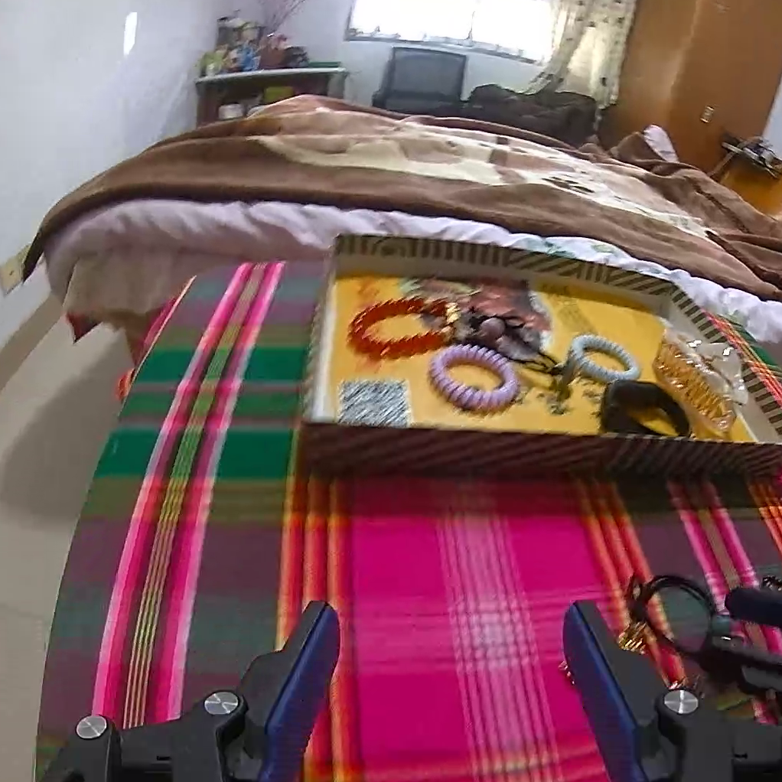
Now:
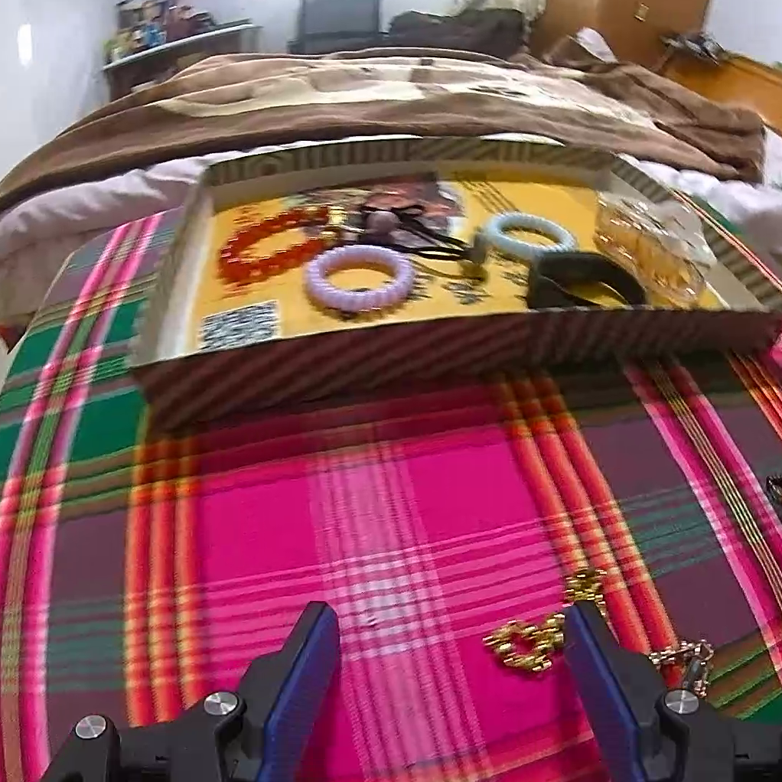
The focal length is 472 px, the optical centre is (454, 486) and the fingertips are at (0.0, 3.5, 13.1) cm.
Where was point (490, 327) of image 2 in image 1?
[578, 444]
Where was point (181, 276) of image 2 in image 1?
[321, 340]
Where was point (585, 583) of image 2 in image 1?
[630, 636]
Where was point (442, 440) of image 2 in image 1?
[536, 521]
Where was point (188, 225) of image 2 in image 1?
[325, 293]
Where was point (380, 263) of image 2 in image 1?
[491, 367]
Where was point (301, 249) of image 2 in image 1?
[423, 339]
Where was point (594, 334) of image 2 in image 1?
[651, 457]
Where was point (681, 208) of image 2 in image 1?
[726, 349]
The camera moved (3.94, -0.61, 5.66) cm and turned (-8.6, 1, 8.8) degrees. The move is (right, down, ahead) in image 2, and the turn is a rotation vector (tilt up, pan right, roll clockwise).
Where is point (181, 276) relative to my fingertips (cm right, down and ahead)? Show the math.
Match in image 1: (321, 340)
Lens distortion: too large to triangulate
Depth by eye: about 19.4 cm
Right of the camera: about -14.0 cm
Down from the camera: about -10.7 cm
Offset = (right, down, depth) - fingertips = (-14.0, -10.7, 19.4) - (0.0, 3.5, 13.1) = (-14.0, -14.2, 6.3) cm
If I closed now, would that point be between the fingertips? no
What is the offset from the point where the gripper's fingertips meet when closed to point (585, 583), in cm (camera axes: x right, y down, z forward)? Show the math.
Match in image 1: (630, 636)
Lens distortion: too large to triangulate
Depth by eye: about 14.4 cm
Right of the camera: about 4.2 cm
Down from the camera: about 3.1 cm
Offset = (right, down, depth) - fingertips = (4.2, 3.1, 14.4) - (0.0, 3.5, 13.1) = (4.2, -0.4, 1.3) cm
If I closed now, would that point be between the fingertips? maybe
